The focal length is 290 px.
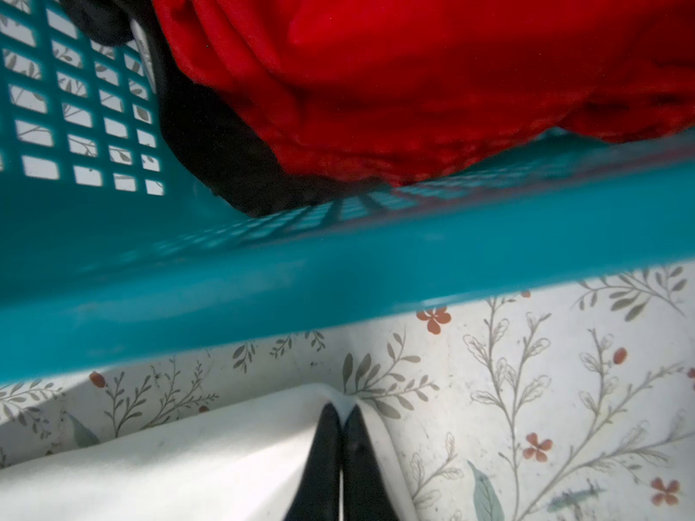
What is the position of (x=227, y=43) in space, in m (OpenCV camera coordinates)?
(-0.043, -0.073, 0.102)

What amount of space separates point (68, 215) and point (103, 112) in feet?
0.144

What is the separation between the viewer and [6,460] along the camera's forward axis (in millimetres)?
160

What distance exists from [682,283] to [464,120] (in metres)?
0.133

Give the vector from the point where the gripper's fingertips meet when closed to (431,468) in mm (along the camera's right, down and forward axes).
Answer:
(45, 50, 55)

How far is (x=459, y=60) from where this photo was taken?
110mm

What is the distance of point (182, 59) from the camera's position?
4.06 inches

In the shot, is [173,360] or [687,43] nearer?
[687,43]

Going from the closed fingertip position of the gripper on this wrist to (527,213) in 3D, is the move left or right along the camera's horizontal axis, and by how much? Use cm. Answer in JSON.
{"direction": "right", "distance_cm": 2.8}

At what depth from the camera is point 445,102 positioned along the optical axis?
0.377ft

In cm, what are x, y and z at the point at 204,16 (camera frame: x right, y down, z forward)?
(-4.9, -7.8, 9.7)

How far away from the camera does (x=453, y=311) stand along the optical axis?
5.80 inches

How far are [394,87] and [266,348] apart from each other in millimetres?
129

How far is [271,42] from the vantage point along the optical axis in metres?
0.103

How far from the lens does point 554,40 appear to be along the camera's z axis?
99 millimetres

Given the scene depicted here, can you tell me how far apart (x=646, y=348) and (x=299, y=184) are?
0.183m

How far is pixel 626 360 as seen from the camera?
144 millimetres

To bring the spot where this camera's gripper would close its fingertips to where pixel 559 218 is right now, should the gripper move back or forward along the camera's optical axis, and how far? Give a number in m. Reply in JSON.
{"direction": "back", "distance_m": 0.054}

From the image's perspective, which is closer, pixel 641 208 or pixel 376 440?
pixel 641 208

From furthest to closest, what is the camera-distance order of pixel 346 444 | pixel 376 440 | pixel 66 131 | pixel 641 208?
pixel 376 440 → pixel 66 131 → pixel 346 444 → pixel 641 208

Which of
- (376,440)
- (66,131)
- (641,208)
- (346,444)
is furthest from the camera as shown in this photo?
(376,440)

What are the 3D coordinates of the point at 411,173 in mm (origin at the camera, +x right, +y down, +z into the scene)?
(26, -34, 121)

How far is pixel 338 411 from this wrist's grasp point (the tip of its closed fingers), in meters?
0.009

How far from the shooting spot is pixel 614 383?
5.70 inches

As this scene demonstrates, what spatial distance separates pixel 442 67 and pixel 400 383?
13.4 centimetres

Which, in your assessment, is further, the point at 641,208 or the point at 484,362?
the point at 484,362

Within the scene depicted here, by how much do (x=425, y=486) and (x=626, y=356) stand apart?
115 mm
